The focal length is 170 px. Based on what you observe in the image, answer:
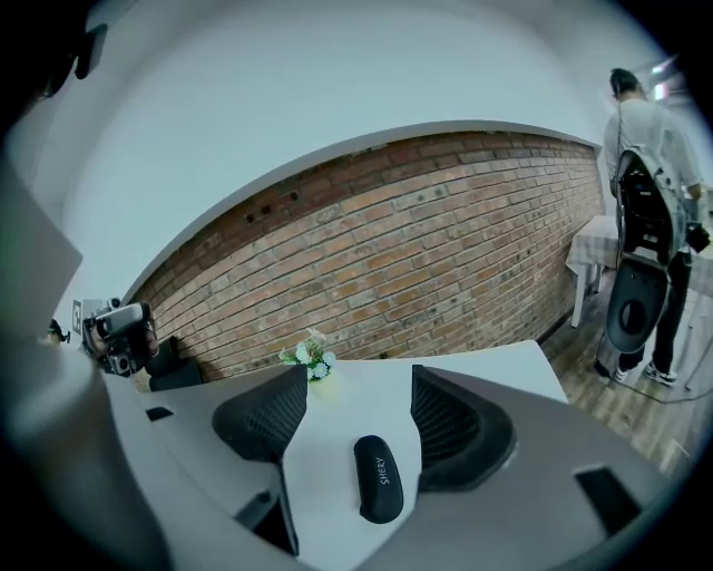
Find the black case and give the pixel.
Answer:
(379, 478)

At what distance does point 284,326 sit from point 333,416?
0.421 m

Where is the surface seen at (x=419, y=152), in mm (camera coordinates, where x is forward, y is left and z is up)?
(544, -250, 532)

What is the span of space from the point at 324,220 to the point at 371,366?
53.7 centimetres

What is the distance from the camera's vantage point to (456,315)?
28.31 inches

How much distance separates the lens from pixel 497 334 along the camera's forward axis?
2.535 ft

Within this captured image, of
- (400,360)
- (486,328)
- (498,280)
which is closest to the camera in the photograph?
(400,360)

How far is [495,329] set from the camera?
763 millimetres

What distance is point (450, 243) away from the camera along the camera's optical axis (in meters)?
0.639

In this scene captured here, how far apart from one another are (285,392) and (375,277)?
0.598 metres

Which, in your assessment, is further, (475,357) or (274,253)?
(274,253)

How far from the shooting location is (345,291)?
2.166 ft

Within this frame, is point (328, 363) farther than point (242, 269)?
No

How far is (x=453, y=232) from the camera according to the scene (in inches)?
24.77

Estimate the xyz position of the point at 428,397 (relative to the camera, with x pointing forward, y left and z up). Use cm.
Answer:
(7.3, -3.7, -5.6)

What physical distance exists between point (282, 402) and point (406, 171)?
2.420ft

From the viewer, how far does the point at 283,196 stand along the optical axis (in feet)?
1.836

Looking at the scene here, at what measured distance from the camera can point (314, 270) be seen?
0.634m
